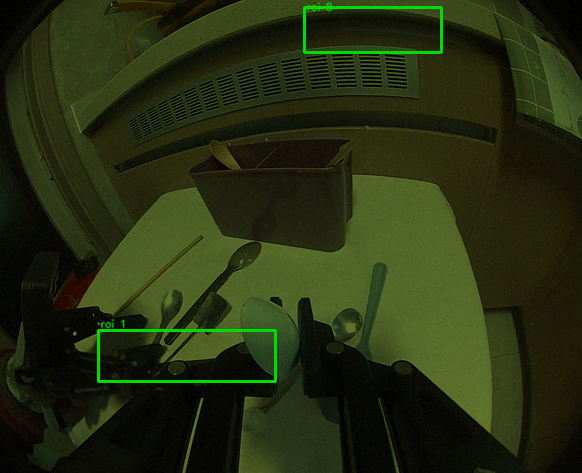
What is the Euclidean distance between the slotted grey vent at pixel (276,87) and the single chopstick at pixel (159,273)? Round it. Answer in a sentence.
The slotted grey vent at pixel (276,87) and the single chopstick at pixel (159,273) are 33 cm apart.
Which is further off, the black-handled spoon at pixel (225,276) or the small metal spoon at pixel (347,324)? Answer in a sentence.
For the black-handled spoon at pixel (225,276) versus the small metal spoon at pixel (347,324), the deeper object is the black-handled spoon.
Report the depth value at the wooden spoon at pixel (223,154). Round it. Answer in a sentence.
From the look of it, the wooden spoon at pixel (223,154) is 28 cm from the camera.
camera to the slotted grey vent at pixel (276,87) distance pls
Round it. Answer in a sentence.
The z-distance from the camera to the slotted grey vent at pixel (276,87) is 28 cm.
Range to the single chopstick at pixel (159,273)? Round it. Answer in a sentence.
The single chopstick at pixel (159,273) has a depth from the camera of 28 cm.
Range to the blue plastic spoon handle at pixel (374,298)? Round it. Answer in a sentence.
The blue plastic spoon handle at pixel (374,298) lies at roughly 20 cm from the camera.
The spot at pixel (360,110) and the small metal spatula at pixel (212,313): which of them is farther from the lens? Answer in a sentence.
Between the spot at pixel (360,110) and the small metal spatula at pixel (212,313), the one lying at greater depth is the spot at pixel (360,110).
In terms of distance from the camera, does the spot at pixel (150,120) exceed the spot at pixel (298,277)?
Yes
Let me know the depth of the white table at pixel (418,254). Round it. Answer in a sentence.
From the lens, the white table at pixel (418,254) is about 22 cm away.
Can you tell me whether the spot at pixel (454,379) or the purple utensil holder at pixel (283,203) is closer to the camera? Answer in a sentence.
Depth-wise, of the spot at pixel (454,379) and the purple utensil holder at pixel (283,203), the nearer is the spot at pixel (454,379).
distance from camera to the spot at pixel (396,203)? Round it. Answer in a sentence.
The camera is separated from the spot at pixel (396,203) by 29 cm.
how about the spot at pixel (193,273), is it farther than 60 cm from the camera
No
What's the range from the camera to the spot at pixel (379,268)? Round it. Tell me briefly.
The depth of the spot at pixel (379,268) is 22 cm.
